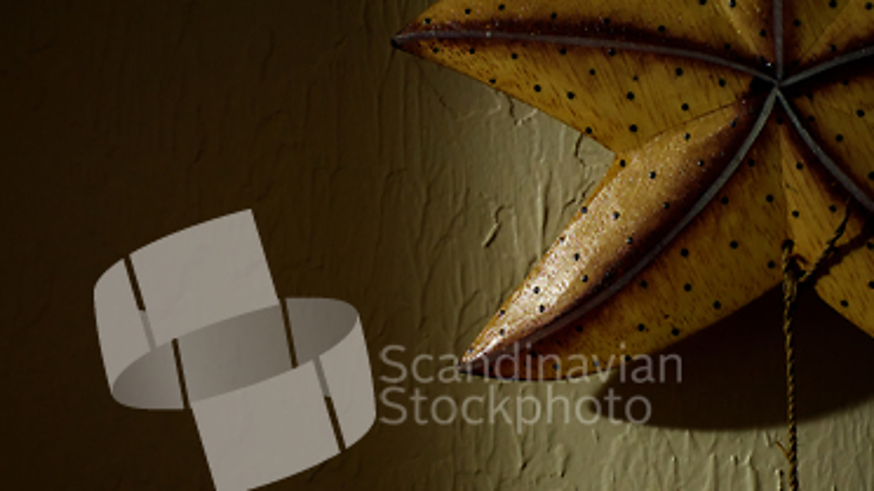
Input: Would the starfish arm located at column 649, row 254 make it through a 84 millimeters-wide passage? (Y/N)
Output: Y
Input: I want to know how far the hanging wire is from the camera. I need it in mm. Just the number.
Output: 342
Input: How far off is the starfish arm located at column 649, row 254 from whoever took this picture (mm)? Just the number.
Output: 338
